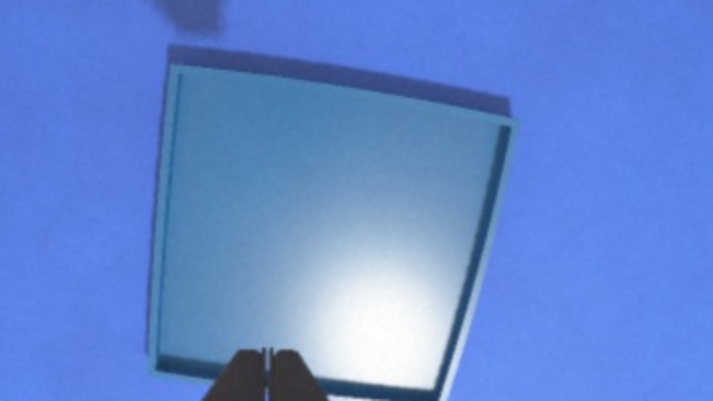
<question>How far is the surface at (324, 362) from where the picture was taken?</question>
<answer>30.0 centimeters</answer>
<question>I'd like to know the distance between the tray at (322, 232) and the surface at (370, 208).</question>
<answer>2.6 centimeters</answer>
<question>What's the depth of the tray at (322, 232) in this frame?</question>
<answer>28.1 centimeters</answer>
<question>Compare the depth of the surface at (418, 80) and the surface at (698, 318). Which is farther?</question>
<answer>The surface at (698, 318)</answer>
<question>Depth estimate for the surface at (388, 288), please.</question>
<answer>29.2 centimeters</answer>
